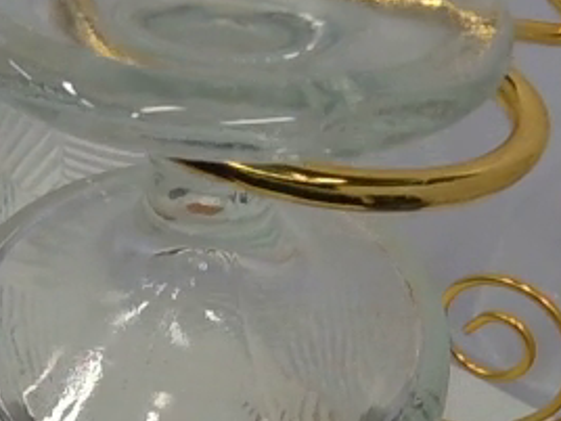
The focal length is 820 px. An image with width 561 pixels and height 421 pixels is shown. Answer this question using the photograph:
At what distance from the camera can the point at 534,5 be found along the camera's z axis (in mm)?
456

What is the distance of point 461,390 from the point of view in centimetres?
51.7

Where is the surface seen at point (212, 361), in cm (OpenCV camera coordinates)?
(-0.9, 1.9, 10.4)

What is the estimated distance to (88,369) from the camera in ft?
0.338

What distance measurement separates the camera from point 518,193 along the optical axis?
1.661 ft

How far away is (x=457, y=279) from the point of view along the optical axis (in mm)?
550

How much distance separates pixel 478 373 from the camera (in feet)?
1.689

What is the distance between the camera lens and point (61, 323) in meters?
0.107

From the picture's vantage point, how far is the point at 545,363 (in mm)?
543

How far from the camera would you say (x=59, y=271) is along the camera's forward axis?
111 mm

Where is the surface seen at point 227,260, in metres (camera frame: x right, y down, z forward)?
(-0.007, 0.007, 0.111)
